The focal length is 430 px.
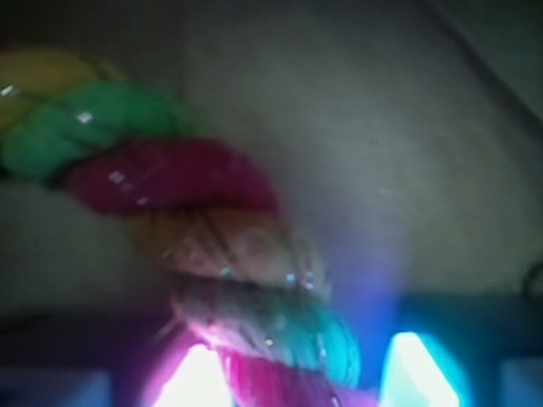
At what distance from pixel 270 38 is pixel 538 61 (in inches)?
2.02

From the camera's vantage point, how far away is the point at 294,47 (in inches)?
3.04

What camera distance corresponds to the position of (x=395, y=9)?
3.04 inches

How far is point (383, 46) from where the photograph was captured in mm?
77

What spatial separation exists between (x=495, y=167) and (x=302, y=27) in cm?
4.4

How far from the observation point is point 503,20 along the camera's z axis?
3.04 inches

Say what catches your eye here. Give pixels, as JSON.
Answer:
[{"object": "multicolored rope", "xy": [168, 177]}]

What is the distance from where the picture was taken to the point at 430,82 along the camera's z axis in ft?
0.255

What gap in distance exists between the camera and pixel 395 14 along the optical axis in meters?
0.077

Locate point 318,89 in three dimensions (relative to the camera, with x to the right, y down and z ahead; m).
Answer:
(0.008, -0.021, 0.077)

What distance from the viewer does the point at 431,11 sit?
3.04 inches

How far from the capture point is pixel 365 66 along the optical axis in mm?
77

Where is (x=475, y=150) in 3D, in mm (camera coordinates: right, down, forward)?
(38, -10, 78)
